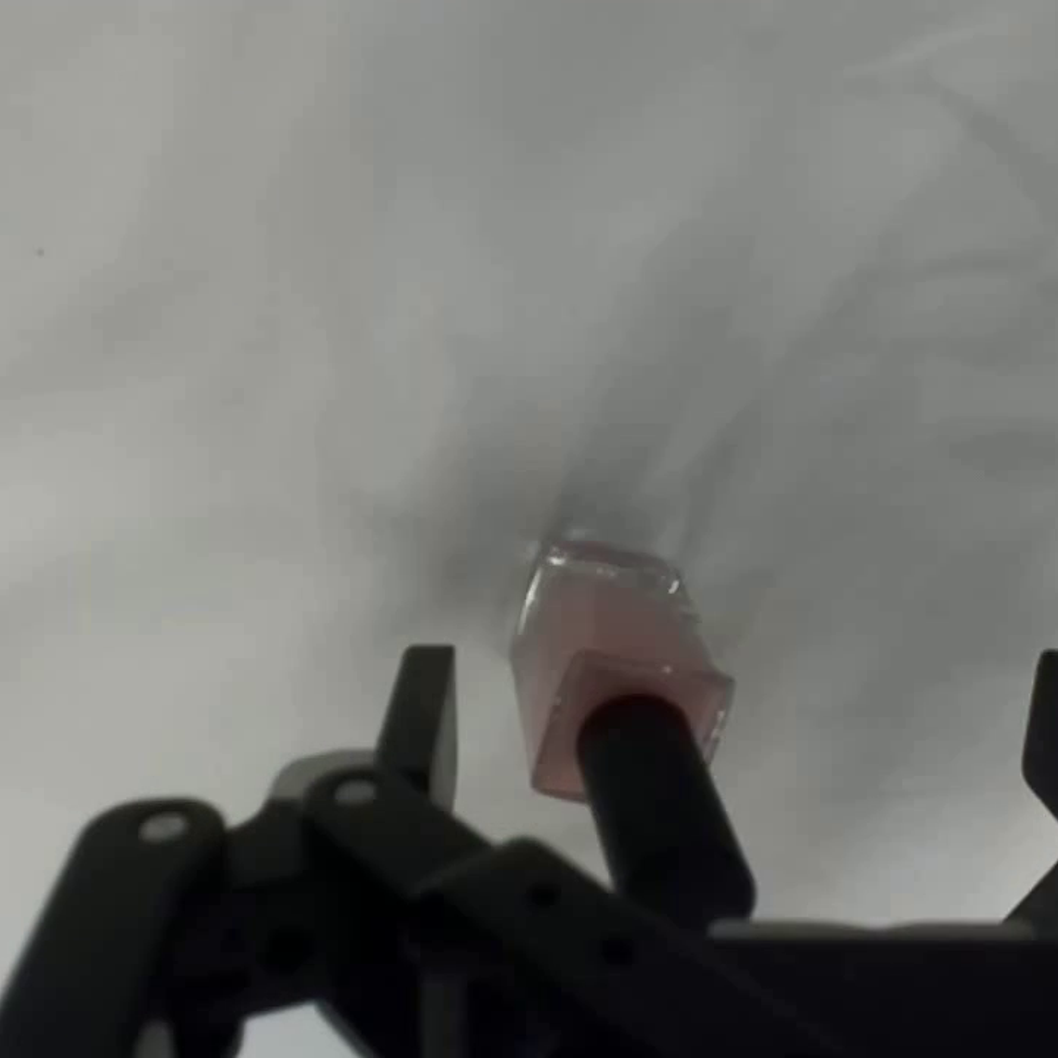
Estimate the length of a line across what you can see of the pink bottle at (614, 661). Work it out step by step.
Real size ≈ 3.4 cm
Endpoints: (515, 680), (704, 645)
Size in pixels = √((704 − 515)² + (680 − 645)²) = 192 px
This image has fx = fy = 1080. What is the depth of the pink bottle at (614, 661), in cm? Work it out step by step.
Distance = focal length × real size ÷ size in pixels = 1080 × 3.4 ÷ 192 = 19.1 cm
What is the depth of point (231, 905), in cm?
10.8
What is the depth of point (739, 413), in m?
0.192
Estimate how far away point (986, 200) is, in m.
0.181
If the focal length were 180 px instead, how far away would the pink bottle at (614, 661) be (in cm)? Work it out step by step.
Distance = focal length × real size ÷ size in pixels = 180 × 3.4 ÷ 192 = 3.2 cm
